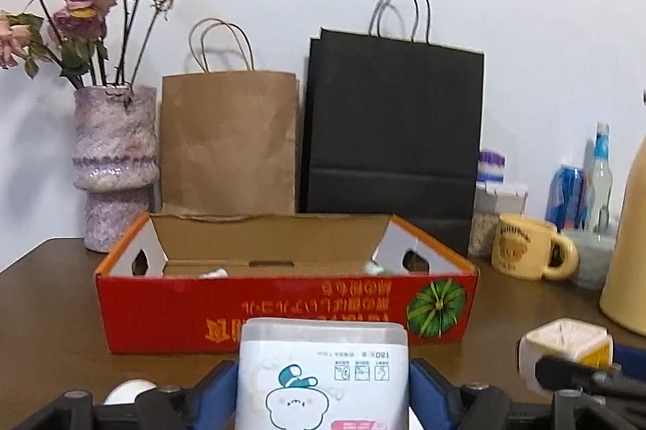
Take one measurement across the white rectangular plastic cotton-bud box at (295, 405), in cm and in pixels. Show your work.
Physical span: about 5.4 cm
Edges: (236, 405), (407, 405)
Apparent span = 407 - 236 = 171 px
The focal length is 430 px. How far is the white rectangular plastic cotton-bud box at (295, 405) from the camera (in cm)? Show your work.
Depth = focal length * physical span / apparent span = 430 * 5.4 / 171 = 13.6 cm
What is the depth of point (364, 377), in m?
0.130
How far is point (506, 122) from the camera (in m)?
0.709
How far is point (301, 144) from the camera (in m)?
0.620
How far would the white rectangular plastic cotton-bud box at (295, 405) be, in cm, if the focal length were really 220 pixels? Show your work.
Depth = focal length * physical span / apparent span = 220 * 5.4 / 171 = 6.9 cm
